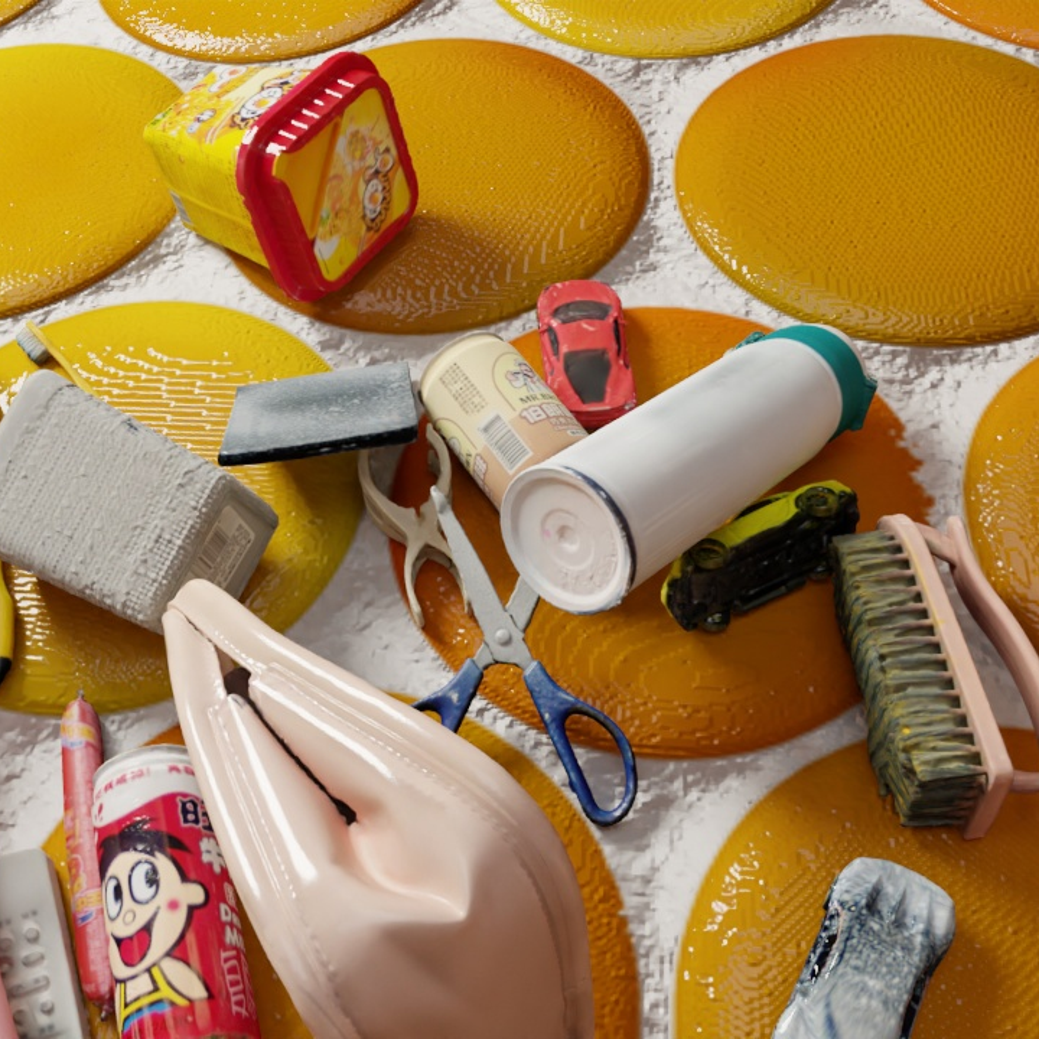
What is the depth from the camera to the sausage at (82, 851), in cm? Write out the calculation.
Opposite edges: (79, 694), (92, 1004)
Real span across the line of sight ~ 13.6 cm
Span in pixels = sqrt((92 - 79)**2 + (1004 - 694)**2) = 310 px
Focal length ~ 1320 px
Depth = focal length * real span / span in pixels = 1320 * 13.6 / 310 = 57.9 cm
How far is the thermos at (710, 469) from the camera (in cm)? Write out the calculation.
Opposite edges: (516, 571), (860, 365)
Real span across the line of sight ~ 18.4 cm
Span in pixels = sqrt((860 - 516)**2 + (571 - 365)**2) = 401 px
Depth = focal length * real span / span in pixels = 1320 * 18.4 / 401 = 60.6 cm
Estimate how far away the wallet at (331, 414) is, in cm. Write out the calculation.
Opposite edges: (225, 431), (419, 404)
Real span across the line of sight ~ 10.0 cm
Span in pixels = sqrt((419 - 225)**2 + (431 - 404)**2) = 196 px
Depth = focal length * real span / span in pixels = 1320 * 10.0 / 196 = 67.3 cm
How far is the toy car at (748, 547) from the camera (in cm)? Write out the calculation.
Opposite edges: (661, 602), (858, 500)
Real span across the line of sight ~ 10.4 cm
Span in pixels = sqrt((858 - 661)**2 + (602 - 500)**2) = 222 px
Depth = focal length * real span / span in pixels = 1320 * 10.4 / 222 = 61.8 cm
